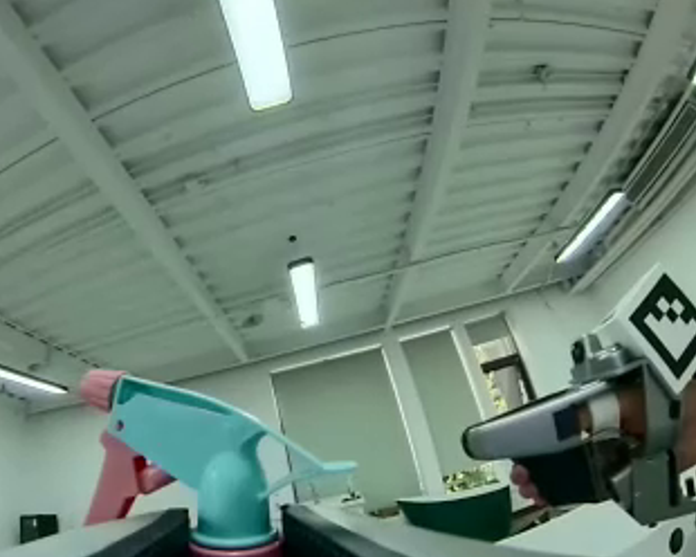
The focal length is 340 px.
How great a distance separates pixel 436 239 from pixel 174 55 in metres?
2.78

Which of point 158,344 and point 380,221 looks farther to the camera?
point 158,344

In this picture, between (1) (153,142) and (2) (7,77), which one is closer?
(2) (7,77)

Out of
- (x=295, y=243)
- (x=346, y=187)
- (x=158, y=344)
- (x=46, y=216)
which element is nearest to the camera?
(x=46, y=216)

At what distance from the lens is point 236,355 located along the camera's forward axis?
3.88m

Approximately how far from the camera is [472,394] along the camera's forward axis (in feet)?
14.84

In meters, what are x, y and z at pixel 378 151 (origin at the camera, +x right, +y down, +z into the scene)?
(0.220, -0.830, 2.321)

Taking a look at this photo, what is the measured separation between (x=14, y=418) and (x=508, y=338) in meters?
7.54

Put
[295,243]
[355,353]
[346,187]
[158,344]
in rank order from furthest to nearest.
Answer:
[355,353] → [158,344] → [295,243] → [346,187]

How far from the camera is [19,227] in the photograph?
59.58 inches

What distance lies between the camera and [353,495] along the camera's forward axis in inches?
139.08

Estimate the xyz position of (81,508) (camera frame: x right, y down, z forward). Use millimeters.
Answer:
(-3380, 3068, 2869)

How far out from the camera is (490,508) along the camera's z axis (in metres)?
3.17

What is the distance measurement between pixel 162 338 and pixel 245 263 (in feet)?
4.95

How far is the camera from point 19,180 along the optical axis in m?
1.31

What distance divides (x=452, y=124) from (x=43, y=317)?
11.551 feet

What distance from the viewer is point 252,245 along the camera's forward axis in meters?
2.65

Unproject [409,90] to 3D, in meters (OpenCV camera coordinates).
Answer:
(0.399, -1.079, 2.000)

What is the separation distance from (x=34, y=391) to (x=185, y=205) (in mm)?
4214

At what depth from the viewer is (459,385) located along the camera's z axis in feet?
14.98

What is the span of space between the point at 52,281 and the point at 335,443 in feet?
12.02

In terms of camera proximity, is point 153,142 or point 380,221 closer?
point 153,142

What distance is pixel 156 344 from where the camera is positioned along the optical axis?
11.102 feet
